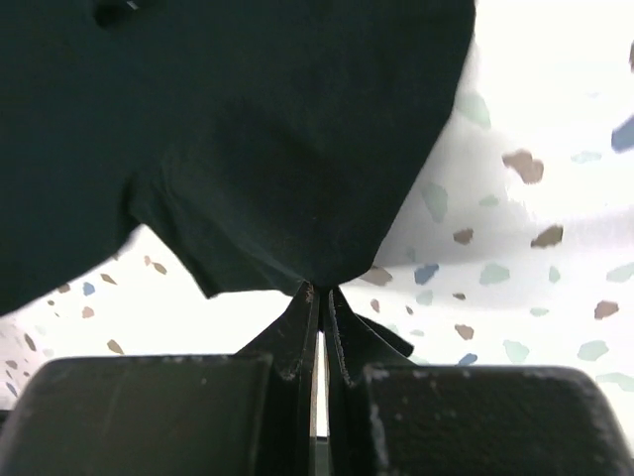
Q: How far away does the black cloth near [278, 130] sit from the point where this was shot? Measure in cm.
A: 21.3 centimetres.
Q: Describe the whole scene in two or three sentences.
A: A dark piece of fabric is pinched between the tips of a black gripper and fills much of the upper left of the view. Beneath it is a white surface scattered with irregular brown, pale green and blue-grey patches, like a terrazzo pattern.
Q: Where along the depth axis is the spot at [390, 302], counting from the camera? Measure in cm.
A: The depth is 22.6 centimetres.
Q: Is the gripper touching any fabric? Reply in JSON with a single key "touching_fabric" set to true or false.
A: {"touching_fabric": true}
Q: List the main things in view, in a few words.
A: Dark cloth, black gripper, speckled white surface
Q: how far away is the spot at [390, 302] from the spot at [308, 113]
Measure in cm.
A: Looks like 11.5 centimetres.
Q: distance from the black cloth near [278, 130] to the spot at [456, 60]? Measure in cm.
A: 9.5 centimetres or so.
